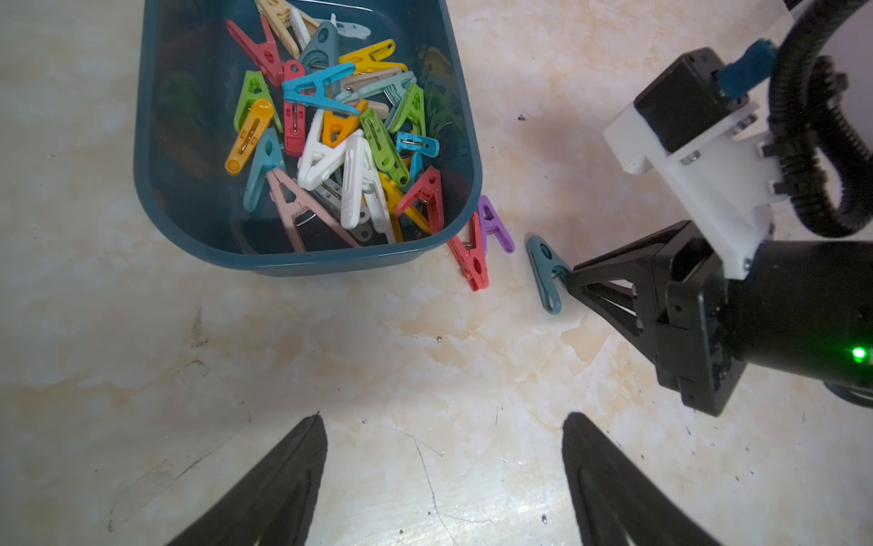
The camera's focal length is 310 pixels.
Determine whether the dark teal storage box at (141, 141) is positioned to the right of the gripper in the frame.
Answer: no
Based on the wrist camera, what up or down move of the end effector aligns it with the dark teal storage box at (141, 141) in cm?
Answer: up 7.3
Along the gripper's pointing direction, how far is the fingertip plane from the dark teal storage box at (141, 141) in cm? Digits only.
Answer: 7.8
